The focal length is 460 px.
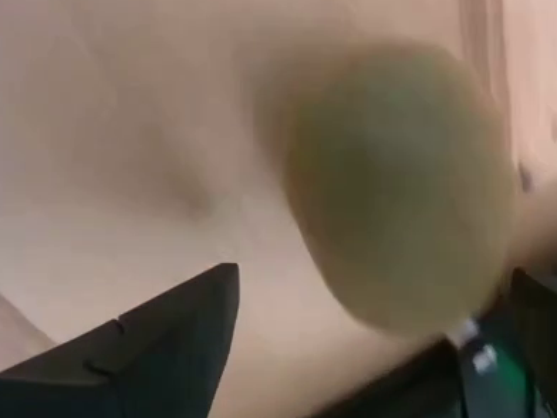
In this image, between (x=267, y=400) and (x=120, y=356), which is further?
(x=267, y=400)

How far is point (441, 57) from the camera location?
0.391 ft

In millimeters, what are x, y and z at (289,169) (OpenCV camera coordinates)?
(3, -10, 120)

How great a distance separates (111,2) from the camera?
93 millimetres

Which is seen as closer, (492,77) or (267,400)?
(492,77)

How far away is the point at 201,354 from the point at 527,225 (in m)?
0.135

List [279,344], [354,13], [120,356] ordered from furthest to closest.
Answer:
1. [279,344]
2. [354,13]
3. [120,356]

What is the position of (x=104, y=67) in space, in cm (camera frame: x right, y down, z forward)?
(-3.5, -2.9, 9.9)

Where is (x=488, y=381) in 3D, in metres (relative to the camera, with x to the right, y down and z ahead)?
(0.080, 0.066, 0.168)

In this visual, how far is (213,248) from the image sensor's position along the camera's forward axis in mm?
129

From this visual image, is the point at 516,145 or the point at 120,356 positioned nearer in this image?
the point at 120,356

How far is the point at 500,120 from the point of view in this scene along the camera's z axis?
136mm

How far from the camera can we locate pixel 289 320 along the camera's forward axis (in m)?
0.151

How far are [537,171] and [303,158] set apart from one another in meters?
0.096

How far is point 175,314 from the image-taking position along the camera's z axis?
0.262 ft

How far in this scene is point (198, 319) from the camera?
8.6cm

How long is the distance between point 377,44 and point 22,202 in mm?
90

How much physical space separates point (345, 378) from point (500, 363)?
5.9 centimetres

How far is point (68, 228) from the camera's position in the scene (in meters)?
0.114

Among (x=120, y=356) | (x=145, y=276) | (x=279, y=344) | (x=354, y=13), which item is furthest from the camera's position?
(x=279, y=344)

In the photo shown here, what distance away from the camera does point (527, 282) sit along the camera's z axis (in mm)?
92

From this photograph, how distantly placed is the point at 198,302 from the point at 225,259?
0.046m
